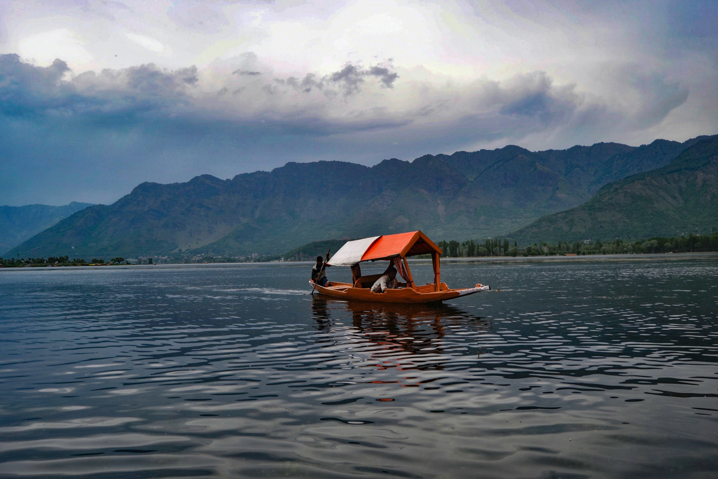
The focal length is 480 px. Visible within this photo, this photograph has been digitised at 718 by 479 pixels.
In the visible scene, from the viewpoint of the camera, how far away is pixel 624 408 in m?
12.4

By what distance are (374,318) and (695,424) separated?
23.2 m

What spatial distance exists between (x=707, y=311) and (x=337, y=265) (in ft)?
95.3

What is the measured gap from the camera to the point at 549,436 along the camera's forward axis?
1052 cm

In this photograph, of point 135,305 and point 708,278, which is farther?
point 708,278

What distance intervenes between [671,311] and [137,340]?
34607 millimetres

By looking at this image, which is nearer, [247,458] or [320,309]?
[247,458]

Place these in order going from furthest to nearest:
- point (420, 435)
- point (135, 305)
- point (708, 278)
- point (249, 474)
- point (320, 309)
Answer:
point (708, 278)
point (135, 305)
point (320, 309)
point (420, 435)
point (249, 474)

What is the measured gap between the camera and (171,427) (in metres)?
11.7

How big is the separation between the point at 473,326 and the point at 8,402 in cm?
2232

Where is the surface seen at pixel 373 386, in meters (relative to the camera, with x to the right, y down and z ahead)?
(0.47, 4.61, 15.09)

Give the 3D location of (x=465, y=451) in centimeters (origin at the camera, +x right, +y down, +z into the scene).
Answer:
(217, 431, 980)

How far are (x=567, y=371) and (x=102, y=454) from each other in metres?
14.3

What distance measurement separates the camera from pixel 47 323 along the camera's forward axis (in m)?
34.7

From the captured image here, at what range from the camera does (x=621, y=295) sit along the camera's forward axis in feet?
153

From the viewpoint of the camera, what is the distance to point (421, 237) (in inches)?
1620

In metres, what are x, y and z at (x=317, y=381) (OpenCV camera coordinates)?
(-1.36, 4.66, 15.76)

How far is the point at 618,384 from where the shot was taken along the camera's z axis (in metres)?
14.8

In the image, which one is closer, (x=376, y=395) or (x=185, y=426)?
(x=185, y=426)

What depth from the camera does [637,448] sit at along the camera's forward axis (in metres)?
9.86

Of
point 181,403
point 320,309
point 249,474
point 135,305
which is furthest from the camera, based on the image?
point 135,305

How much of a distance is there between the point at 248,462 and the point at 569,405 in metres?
8.33

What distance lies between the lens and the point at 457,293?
38.2 m
